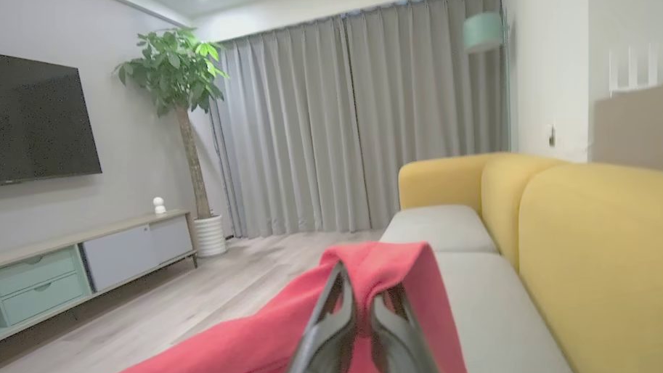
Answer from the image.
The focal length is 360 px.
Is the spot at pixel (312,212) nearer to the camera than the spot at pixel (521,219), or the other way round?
spot at pixel (521,219)
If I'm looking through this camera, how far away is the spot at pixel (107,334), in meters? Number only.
1.88
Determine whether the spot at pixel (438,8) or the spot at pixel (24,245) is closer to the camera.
spot at pixel (24,245)
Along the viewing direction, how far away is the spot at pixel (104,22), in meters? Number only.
2.96
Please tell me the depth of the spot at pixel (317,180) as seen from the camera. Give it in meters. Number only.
3.74
